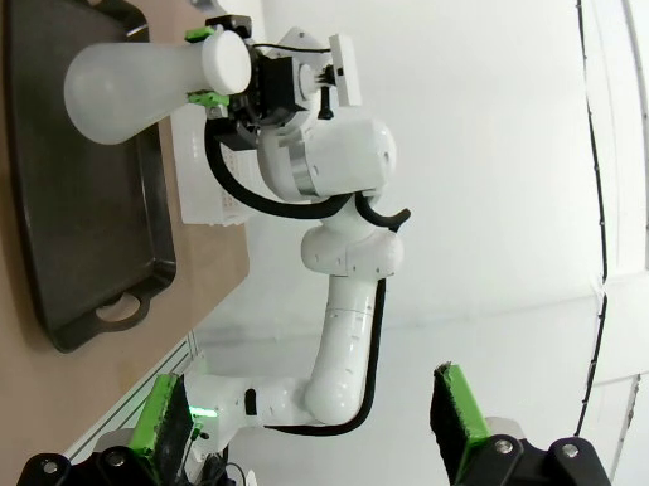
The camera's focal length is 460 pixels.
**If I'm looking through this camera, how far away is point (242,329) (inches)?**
71.6 inches

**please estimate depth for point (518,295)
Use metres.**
1.714 metres

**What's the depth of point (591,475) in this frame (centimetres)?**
8.1 centimetres

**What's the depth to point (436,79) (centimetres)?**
153.5 centimetres

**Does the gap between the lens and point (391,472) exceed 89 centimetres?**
yes

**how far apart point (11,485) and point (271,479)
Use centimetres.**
194.7 centimetres

